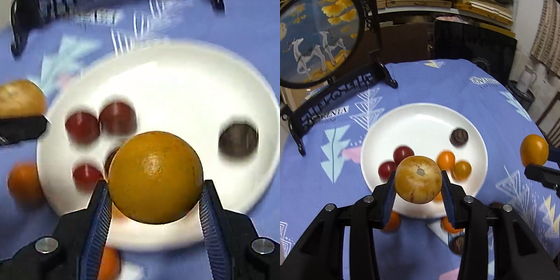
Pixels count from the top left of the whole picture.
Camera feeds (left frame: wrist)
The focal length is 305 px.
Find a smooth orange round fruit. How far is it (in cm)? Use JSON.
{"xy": [156, 177], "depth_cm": 10.3}
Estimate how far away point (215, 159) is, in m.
0.294
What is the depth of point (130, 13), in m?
0.535
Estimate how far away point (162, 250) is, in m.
0.249
